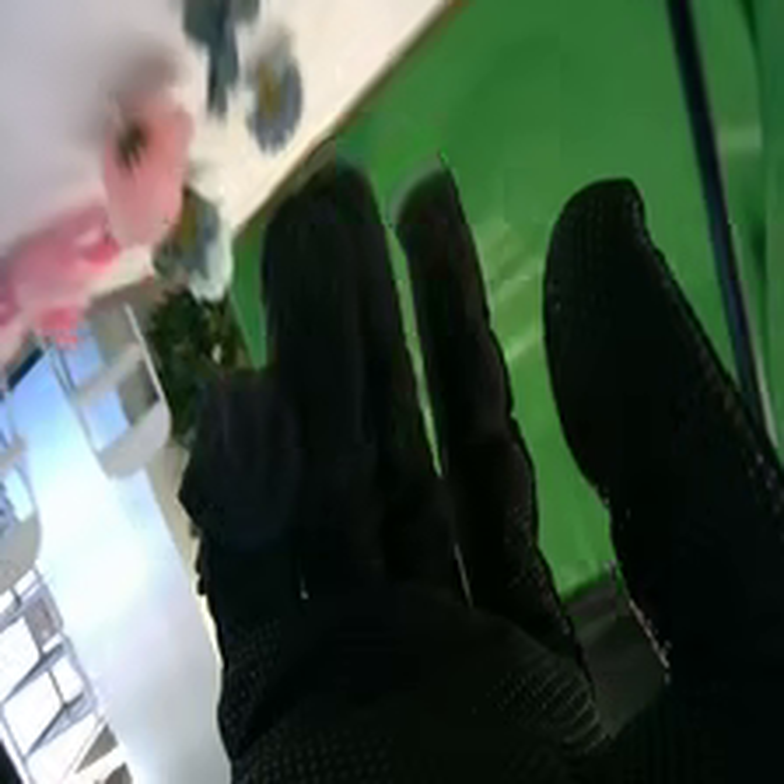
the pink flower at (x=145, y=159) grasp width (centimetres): 3.5
